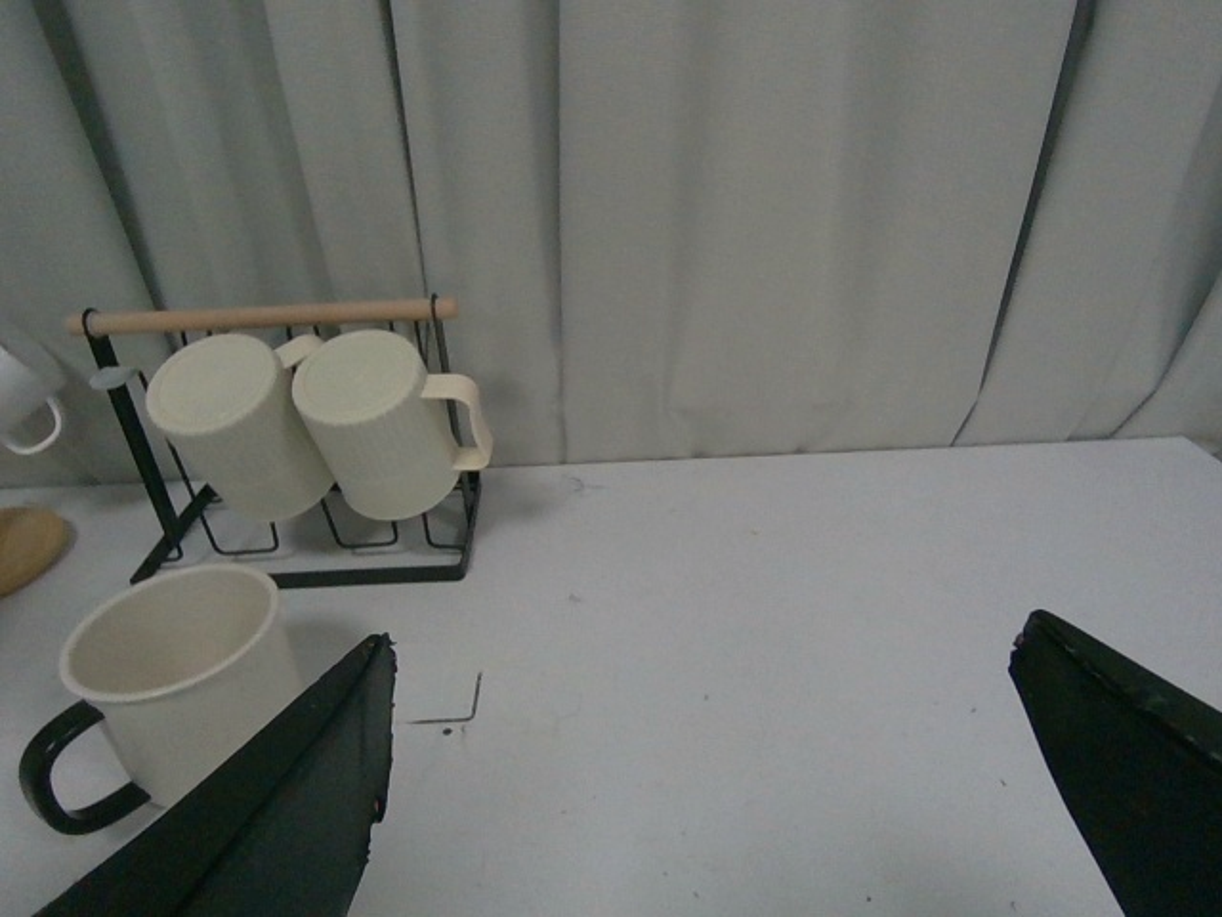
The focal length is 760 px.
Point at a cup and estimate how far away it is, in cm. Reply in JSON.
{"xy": [367, 396], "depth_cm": 42.5}
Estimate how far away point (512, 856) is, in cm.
35.0
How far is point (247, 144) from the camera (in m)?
0.483
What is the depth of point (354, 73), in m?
0.453
